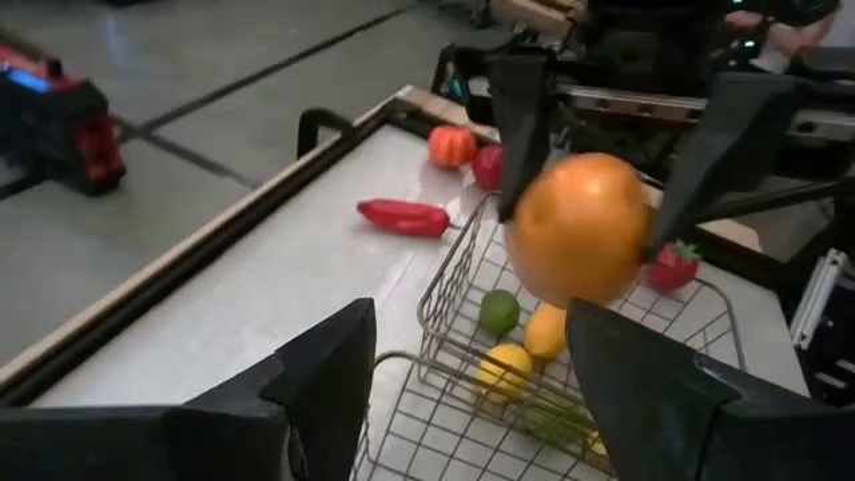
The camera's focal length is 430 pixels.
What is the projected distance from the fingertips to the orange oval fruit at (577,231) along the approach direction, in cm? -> 5.0 cm
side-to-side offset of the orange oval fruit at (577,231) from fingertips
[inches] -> 1.6 in to the right
